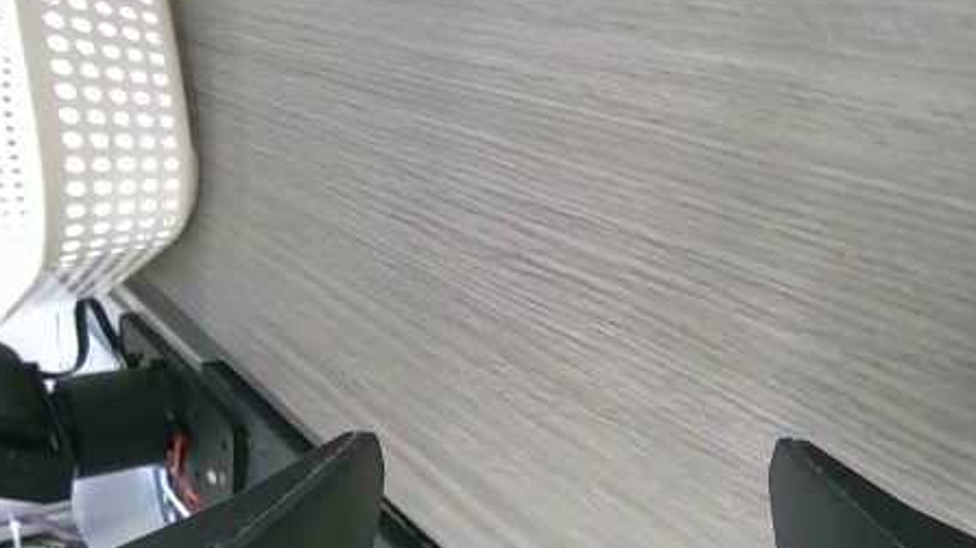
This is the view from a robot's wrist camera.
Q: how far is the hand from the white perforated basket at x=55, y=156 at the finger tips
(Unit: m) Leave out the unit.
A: 0.374
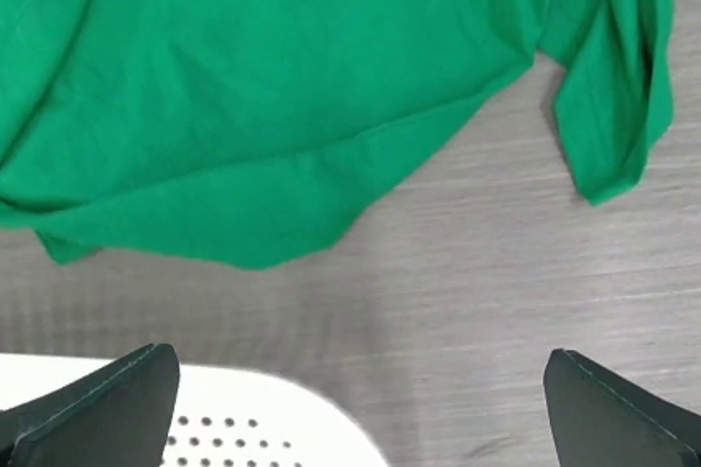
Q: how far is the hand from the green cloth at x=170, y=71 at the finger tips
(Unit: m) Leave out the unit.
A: 0.245
